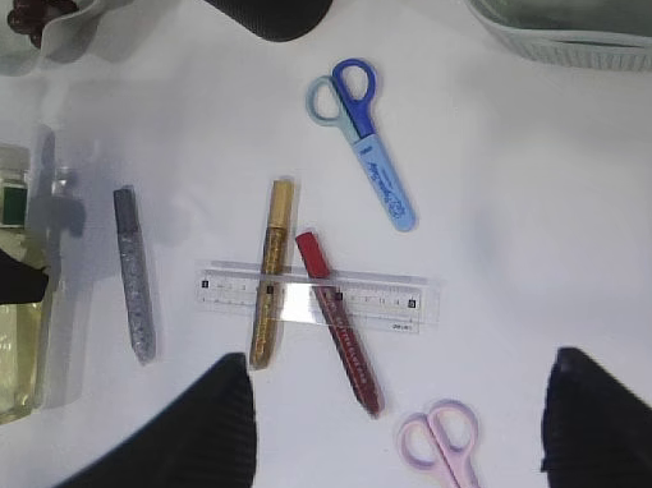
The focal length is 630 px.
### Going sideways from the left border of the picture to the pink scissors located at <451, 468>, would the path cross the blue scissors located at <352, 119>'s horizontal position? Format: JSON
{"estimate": "yes"}

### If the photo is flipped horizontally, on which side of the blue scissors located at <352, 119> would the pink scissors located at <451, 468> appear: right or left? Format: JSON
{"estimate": "left"}

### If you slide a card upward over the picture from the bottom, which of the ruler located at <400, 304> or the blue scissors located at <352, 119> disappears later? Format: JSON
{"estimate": "the blue scissors"}

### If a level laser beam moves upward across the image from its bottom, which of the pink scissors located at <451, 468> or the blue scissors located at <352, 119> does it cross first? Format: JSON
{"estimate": "the pink scissors"}

